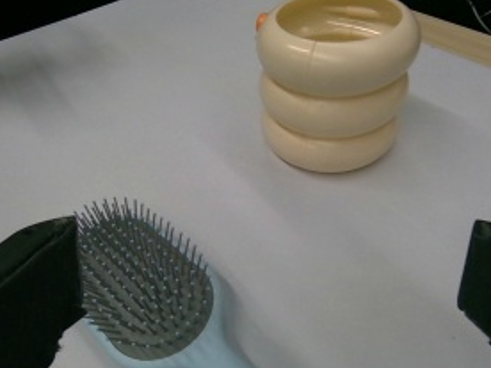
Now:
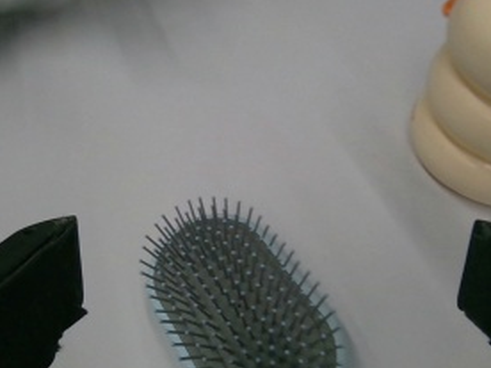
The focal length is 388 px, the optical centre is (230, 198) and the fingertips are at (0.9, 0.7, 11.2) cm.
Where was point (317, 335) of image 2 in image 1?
[197, 282]
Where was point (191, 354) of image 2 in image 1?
[96, 319]
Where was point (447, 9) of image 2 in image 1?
[256, 40]
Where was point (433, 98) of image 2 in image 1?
[266, 102]
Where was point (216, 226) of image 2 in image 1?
[110, 219]
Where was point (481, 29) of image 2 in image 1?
[270, 44]
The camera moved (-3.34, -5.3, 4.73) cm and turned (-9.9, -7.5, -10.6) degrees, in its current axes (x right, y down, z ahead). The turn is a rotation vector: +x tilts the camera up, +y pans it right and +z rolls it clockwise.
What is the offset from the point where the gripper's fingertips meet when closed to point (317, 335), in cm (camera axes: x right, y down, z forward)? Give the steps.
Match in image 1: (197, 282)
Lens distortion: small
Without the rotation = (197, 282) rotated by (9.9, 7.5, 10.6) degrees = (239, 211)
Disparity in y = 211 - 335 = -124 px
Pixels from centre = 211 - 198 = 13 px
Depth = (focal length * move down - pixels from centre * move ahead) / disparity = (388 * (-5.3) - 13 * 4.73) / (-124) = (-2056.4 - 61.49) / (-124) = -2117.89 / (-124) = 17.1 cm
Right of the camera = (x - centre x) * depth / focal length = (317 - 230) * 17.1 / 388 = 3.8 cm
Down from the camera = (y - centre y) * depth / focal length = (335 - 198) * 17.1 / 388 = 6.0 cm
From the fingertips = (right, down, depth) - fingertips = (3.8, 6.0, 17.1) - (0.9, 0.7, 11.2) = (2.9, 5.3, 5.9) cm
Would the fingertips close on that exact spot? no
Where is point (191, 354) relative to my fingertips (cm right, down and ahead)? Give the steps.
Match in image 1: (96, 319)
Lens distortion: small
Without the rotation = (96, 319) rotated by (9.9, 7.5, 10.6) degrees = (141, 226)
Disparity in y = 226 - 354 = -128 px
Pixels from centre = 226 - 198 = 28 px
Depth = (focal length * move down - pixels from centre * move ahead) / disparity = (388 * (-5.3) - 28 * 4.73) / (-128) = (-2056.4 - 132.44) / (-128) = -2188.84 / (-128) = 17.1 cm
Right of the camera = (x - centre x) * depth / focal length = (191 - 230) * 17.1 / 388 = -1.7 cm
Down from the camera = (y - centre y) * depth / focal length = (354 - 198) * 17.1 / 388 = 6.9 cm
From the fingertips = (right, down, depth) - fingertips = (-1.7, 6.9, 17.1) - (0.9, 0.7, 11.2) = (-2.6, 6.2, 5.9) cm
Would the fingertips close on that exact spot? no
